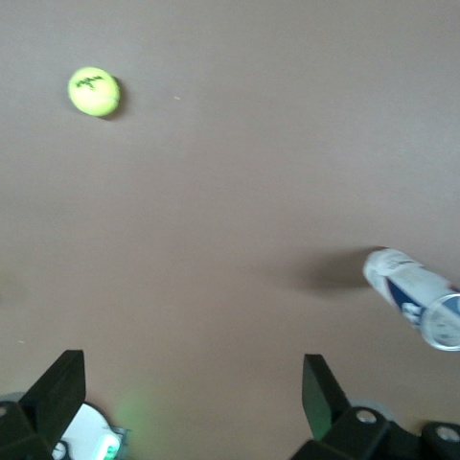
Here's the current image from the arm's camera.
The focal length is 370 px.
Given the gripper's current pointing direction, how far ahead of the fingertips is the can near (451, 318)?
27.0cm
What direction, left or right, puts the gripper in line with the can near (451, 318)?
Right
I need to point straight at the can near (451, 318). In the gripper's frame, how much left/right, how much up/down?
Right: 28.9cm, then down: 6.2cm
